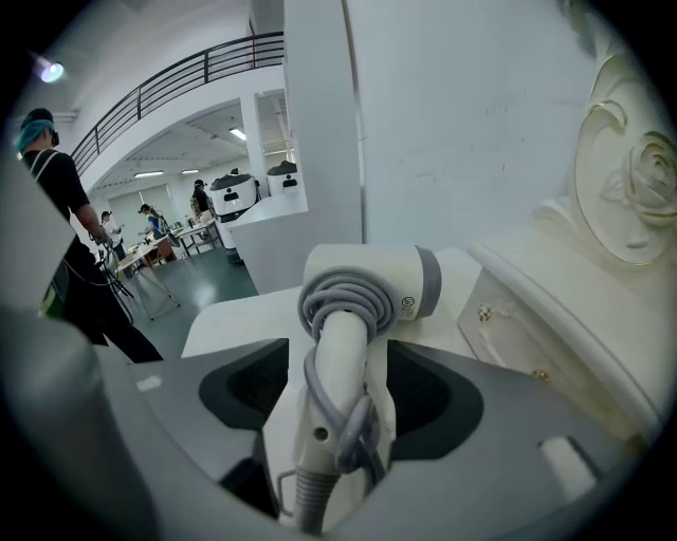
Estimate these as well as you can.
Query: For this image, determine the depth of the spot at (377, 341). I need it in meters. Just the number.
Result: 0.142
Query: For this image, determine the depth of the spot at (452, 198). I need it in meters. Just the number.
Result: 0.254
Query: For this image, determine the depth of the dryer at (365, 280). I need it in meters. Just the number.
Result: 0.106
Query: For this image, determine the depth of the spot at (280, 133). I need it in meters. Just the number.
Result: 2.915
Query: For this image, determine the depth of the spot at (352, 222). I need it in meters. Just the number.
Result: 0.734
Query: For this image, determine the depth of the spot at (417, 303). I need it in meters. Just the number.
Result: 0.116
